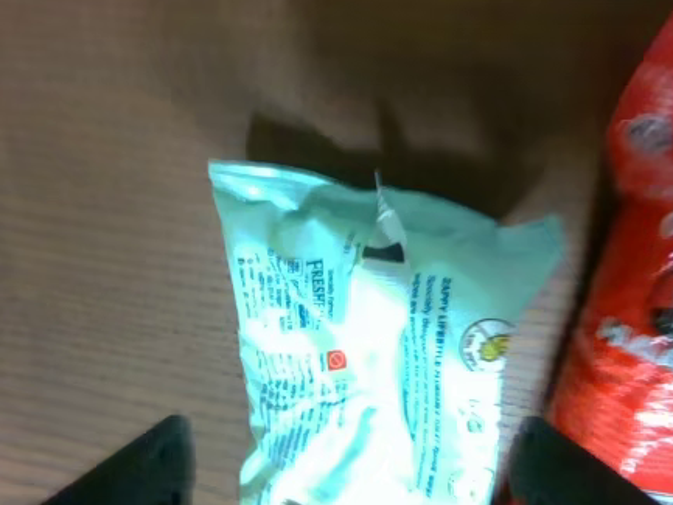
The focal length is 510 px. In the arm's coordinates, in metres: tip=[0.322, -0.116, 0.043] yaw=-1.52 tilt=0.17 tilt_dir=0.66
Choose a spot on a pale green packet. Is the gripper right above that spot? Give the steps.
Pale green packet: at (387, 283)
Where the gripper would land: (356, 372)
Gap right in the picture ≈ 0.006 m
Gap up in the picture ≈ 0.025 m
Picture right, in the arm's axes = (cos(yaw), sin(yaw)) = (cos(-1.52), sin(-1.52)) = (0.051, -0.999)
Picture up, in the arm's axes = (-sin(yaw), cos(yaw)) = (0.999, 0.051)
Move = gap right × picture right + gap up × picture up = 0.006 × (0.051, -0.999) + 0.025 × (0.999, 0.051) = (0.025, -0.005) m
Goal = tip + move = (0.322, -0.116) + (0.025, -0.005) = (0.347, -0.121) m
Distance to move = √(0.025² + (-0.005)²) = 0.025 m
Lined up (within 0.02 m)? 0.025 ≥ 0.02, so no
